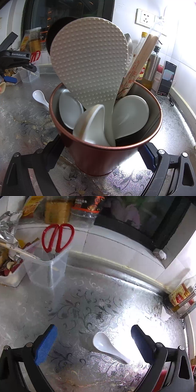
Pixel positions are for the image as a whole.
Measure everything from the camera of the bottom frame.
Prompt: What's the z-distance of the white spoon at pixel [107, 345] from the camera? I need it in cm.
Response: approximately 18.2 cm

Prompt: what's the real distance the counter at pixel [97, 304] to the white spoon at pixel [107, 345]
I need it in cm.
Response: approximately 10.7 cm

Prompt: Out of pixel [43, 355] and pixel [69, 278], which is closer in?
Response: pixel [43, 355]

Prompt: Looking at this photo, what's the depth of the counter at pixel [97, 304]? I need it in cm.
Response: approximately 24.1 cm

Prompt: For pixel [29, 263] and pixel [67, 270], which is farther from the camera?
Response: pixel [67, 270]

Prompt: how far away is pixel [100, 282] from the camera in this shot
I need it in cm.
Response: approximately 29.1 cm

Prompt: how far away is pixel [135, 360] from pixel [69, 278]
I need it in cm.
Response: approximately 29.8 cm

